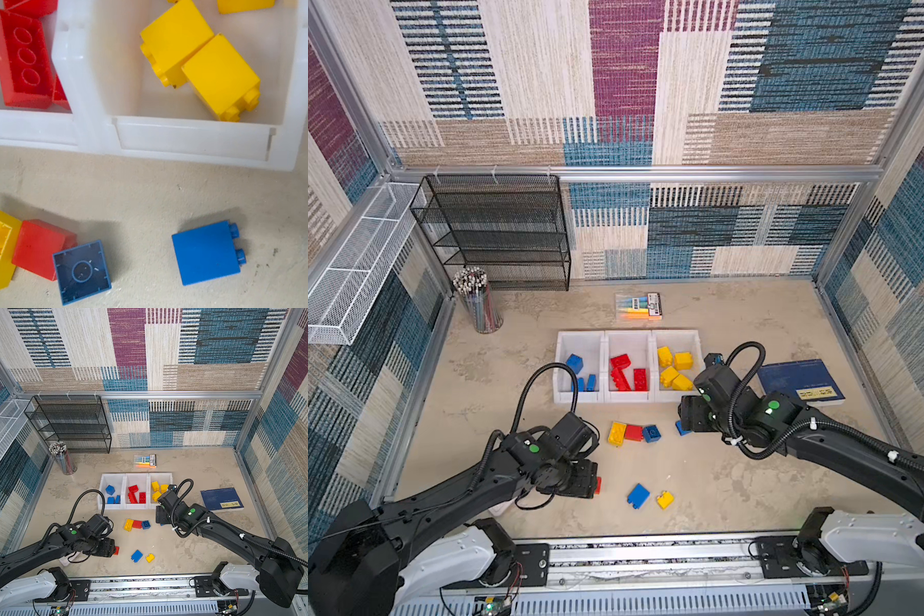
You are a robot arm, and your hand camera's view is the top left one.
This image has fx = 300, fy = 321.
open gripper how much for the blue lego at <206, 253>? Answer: 3.8 centimeters
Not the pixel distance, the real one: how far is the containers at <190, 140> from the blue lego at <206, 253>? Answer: 6.9 centimeters
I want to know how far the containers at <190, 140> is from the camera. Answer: 17.7 centimeters
